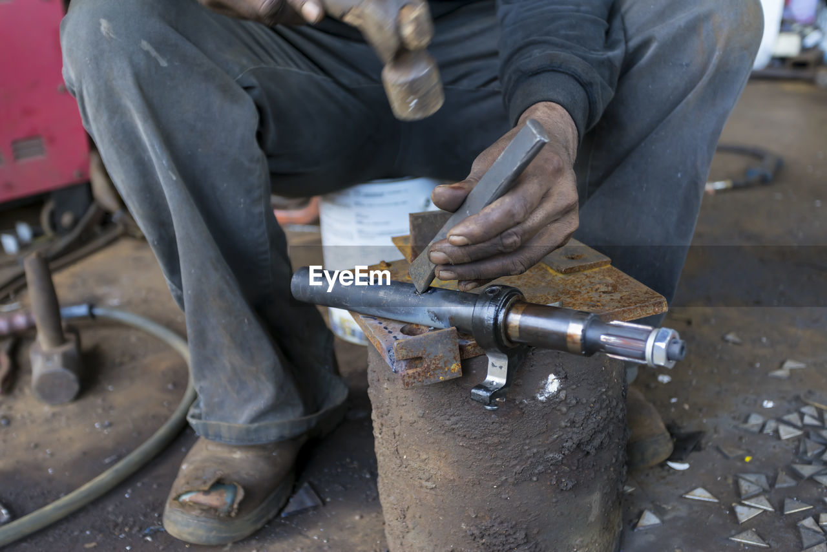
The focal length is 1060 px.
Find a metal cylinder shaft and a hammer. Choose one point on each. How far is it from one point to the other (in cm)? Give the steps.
Metal cylinder shaft: at (512, 317), depth: about 87.8 cm
Hammer: at (50, 339), depth: about 142.7 cm
Offset across the image: about 57.3 cm
Depth offset = 142.7 - 87.8 = 54.9 cm
Distance = sqrt(offset across the image^2 + depth offset^2) = sqrt(57.3^2 + 54.9^2) = 79.4 cm
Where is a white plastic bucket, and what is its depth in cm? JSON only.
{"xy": [367, 231], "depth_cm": 135.7}
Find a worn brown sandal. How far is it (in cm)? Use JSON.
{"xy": [228, 490], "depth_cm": 113.2}
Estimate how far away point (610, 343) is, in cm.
83.1
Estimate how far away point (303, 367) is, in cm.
121.9
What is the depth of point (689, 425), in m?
1.282
